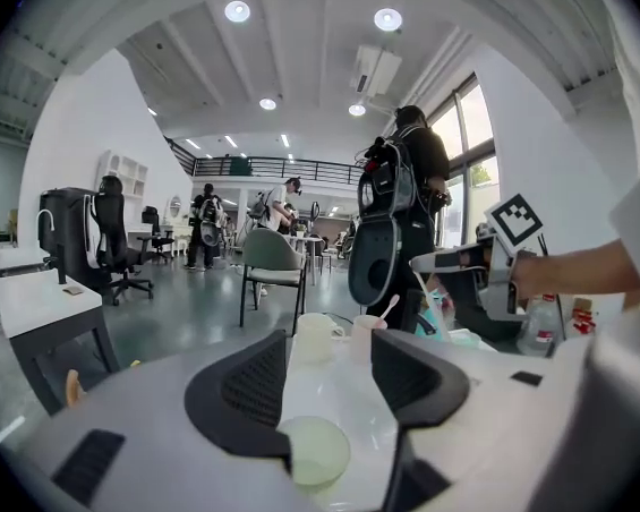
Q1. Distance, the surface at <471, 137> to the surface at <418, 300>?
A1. About 4.08m.

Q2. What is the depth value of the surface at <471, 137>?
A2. About 2.21m.

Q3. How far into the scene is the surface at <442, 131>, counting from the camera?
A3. About 3.05m.

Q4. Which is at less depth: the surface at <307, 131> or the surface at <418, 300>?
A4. The surface at <418, 300>.

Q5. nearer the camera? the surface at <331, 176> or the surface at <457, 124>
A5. The surface at <457, 124>.

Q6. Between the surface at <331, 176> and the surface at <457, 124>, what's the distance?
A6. About 4.37m.

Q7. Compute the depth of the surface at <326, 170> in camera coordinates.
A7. About 5.98m.

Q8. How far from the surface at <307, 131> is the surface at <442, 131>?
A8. About 4.59m.

